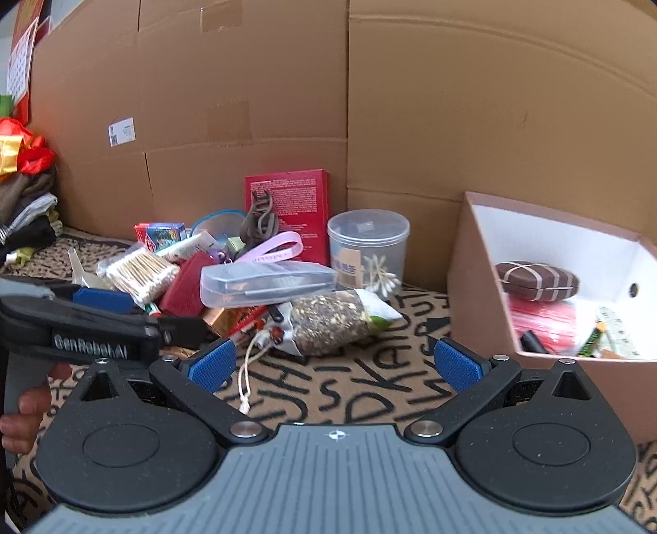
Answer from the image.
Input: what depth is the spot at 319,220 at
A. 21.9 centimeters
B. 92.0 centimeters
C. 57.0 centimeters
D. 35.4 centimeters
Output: D
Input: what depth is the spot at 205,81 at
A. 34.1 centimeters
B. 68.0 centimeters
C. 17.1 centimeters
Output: A
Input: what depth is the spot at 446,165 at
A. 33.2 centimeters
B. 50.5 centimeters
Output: A
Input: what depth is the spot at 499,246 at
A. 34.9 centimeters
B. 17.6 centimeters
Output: A
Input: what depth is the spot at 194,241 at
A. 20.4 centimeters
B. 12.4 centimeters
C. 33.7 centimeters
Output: C
